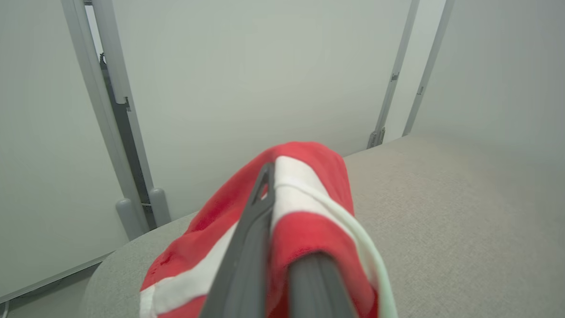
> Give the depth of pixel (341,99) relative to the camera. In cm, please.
91.3 centimeters
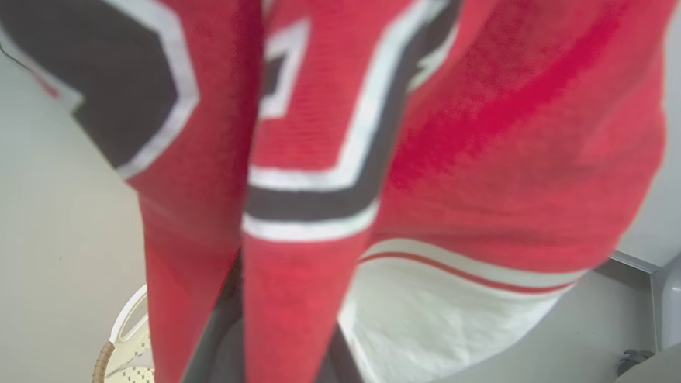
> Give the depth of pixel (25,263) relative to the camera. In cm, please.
58.5 centimeters
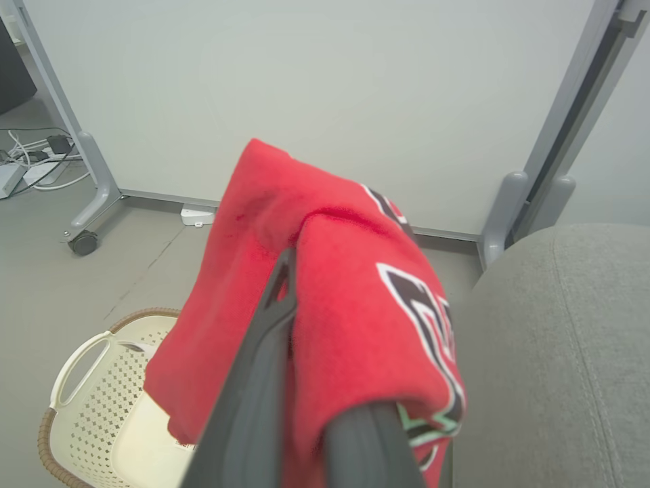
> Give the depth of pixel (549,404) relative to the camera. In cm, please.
24.9 centimeters
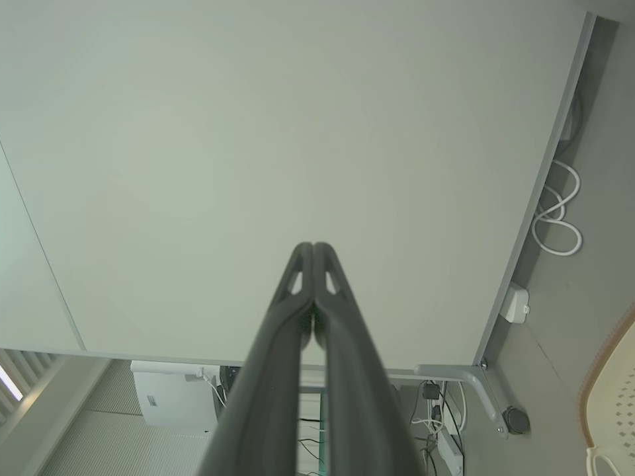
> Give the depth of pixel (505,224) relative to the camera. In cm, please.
71.6 centimeters
